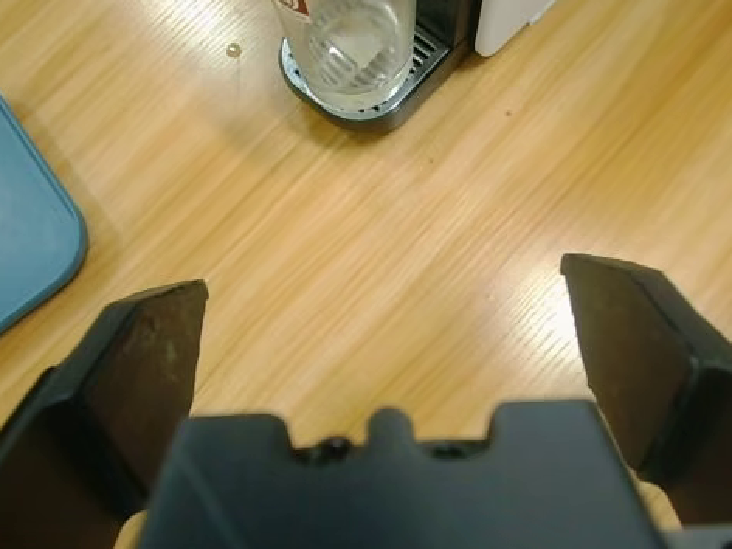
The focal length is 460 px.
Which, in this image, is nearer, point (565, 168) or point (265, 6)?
point (565, 168)

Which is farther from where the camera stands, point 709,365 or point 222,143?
point 222,143

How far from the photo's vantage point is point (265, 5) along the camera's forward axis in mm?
322

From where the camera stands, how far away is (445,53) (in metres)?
0.272

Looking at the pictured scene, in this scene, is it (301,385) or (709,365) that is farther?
(301,385)

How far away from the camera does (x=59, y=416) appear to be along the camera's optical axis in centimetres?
7.1

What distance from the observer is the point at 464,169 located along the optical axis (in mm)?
279

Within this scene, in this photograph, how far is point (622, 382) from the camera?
9.1cm

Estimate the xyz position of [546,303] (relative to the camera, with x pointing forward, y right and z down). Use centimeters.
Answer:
(25.3, 10.1, 1.6)

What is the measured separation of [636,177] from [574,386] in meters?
0.129

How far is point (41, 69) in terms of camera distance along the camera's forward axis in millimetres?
322

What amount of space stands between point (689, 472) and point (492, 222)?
203mm

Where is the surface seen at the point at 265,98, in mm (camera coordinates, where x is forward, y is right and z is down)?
(303, -63, -110)

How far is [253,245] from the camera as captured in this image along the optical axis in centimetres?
27.6

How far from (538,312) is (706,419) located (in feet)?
0.602

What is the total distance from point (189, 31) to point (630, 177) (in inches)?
11.53

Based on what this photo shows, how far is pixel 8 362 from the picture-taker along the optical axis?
0.267 m
